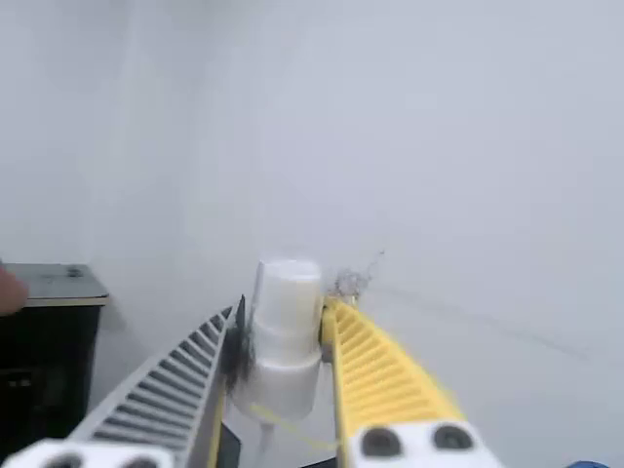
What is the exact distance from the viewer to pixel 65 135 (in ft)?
4.45

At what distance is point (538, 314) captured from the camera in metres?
0.53

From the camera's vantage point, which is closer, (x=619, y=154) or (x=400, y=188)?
(x=619, y=154)

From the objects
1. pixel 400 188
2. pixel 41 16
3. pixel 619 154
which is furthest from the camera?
pixel 41 16

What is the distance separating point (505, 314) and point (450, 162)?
0.21 meters

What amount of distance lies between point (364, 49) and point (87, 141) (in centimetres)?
101.1

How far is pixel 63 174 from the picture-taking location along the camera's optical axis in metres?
1.37

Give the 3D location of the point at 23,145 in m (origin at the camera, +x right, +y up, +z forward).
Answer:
(-0.817, 0.244, 1.314)

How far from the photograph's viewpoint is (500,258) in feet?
1.84

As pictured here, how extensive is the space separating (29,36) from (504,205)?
135.3 cm

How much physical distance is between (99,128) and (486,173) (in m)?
1.21

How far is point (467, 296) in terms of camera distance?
58.9 cm

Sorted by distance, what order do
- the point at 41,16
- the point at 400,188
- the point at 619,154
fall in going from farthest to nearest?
the point at 41,16, the point at 400,188, the point at 619,154

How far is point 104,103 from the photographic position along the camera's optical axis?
1.38 metres

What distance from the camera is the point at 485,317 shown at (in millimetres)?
573

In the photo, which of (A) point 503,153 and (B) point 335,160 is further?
(B) point 335,160

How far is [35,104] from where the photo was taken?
1.31 metres

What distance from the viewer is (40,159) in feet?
4.40

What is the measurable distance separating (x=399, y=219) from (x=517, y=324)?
0.21 m

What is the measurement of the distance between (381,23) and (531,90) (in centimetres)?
26.8

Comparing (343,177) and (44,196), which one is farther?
(44,196)

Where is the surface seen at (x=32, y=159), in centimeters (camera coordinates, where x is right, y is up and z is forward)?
(-80.1, 20.6, 133.1)

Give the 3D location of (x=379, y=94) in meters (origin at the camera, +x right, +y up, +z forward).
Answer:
(0.124, 0.211, 0.699)
